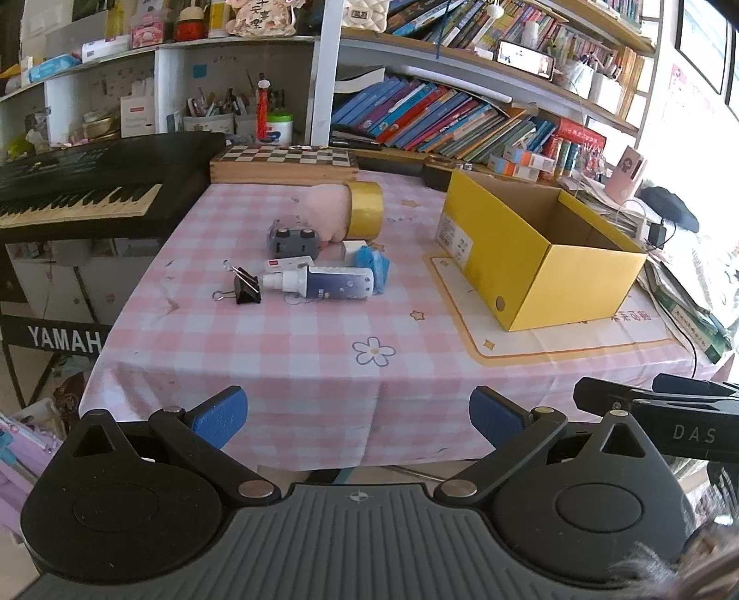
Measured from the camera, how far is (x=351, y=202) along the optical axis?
0.421m

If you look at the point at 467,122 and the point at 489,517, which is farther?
the point at 467,122

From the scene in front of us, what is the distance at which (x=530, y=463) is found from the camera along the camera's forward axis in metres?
0.068

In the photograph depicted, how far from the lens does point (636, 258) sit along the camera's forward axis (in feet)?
1.138

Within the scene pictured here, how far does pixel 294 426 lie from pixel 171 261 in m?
0.252

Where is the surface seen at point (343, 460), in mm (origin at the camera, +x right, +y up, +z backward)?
(-16, -188, -395)

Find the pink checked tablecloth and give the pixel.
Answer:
(287,351)

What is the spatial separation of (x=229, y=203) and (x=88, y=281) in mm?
803

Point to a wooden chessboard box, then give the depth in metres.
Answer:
[284, 162], 0.593 metres

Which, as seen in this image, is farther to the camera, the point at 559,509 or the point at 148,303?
the point at 148,303

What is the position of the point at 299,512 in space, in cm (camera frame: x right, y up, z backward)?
(-1.0, -3.7, -5.3)

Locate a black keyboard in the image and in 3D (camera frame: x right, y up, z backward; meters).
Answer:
(79, 194), at (-0.553, 0.224, -0.494)

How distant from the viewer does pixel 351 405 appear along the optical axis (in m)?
0.316

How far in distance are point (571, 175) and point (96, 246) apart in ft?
4.701

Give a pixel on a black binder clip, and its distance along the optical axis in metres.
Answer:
(245, 286), 0.343 metres

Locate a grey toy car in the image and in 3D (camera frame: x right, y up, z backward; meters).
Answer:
[293, 240], at (-0.073, 0.078, -0.395)

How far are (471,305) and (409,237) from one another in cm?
16.3

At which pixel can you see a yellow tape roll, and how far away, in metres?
[365,210], 0.424 metres

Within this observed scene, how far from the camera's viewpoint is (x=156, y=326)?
0.993 ft

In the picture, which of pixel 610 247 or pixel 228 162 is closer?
pixel 610 247

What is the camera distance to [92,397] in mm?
269

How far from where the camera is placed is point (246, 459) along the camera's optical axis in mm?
368

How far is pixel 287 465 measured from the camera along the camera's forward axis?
393 mm
